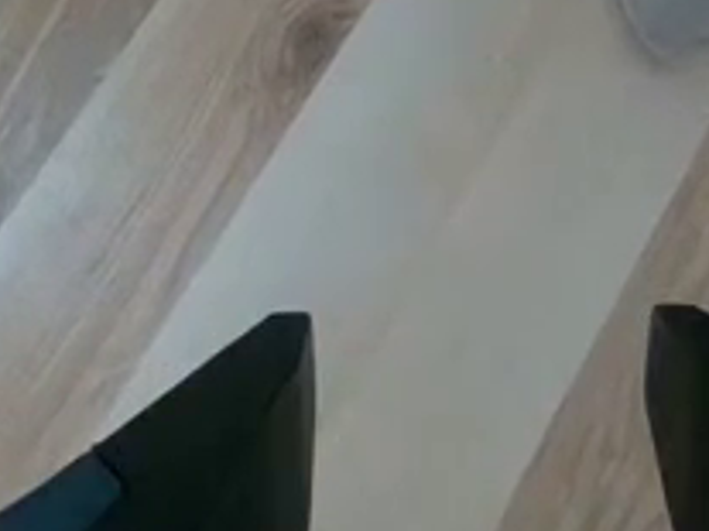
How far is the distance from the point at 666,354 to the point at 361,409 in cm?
15.8

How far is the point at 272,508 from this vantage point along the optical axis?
85mm

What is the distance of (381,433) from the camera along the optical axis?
256mm

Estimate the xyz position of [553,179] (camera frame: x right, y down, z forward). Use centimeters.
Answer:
(4.8, -2.1, 26.6)

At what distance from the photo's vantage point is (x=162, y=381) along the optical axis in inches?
9.99

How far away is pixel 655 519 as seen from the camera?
257 millimetres

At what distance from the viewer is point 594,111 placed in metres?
0.269

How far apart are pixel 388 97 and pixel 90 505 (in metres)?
0.207

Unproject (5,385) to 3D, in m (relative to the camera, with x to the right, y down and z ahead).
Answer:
(-0.077, 0.026, 0.251)

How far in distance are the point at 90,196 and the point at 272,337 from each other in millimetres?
169

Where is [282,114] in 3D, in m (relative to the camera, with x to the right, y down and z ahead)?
(-0.017, -0.036, 0.263)

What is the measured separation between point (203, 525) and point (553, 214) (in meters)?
0.208

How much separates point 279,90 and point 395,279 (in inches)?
2.08

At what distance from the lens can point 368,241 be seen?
261 millimetres

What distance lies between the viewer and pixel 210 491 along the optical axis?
70mm

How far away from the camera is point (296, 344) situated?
0.098 meters

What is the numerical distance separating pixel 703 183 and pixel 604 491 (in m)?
0.078

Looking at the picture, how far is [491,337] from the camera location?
26.0cm
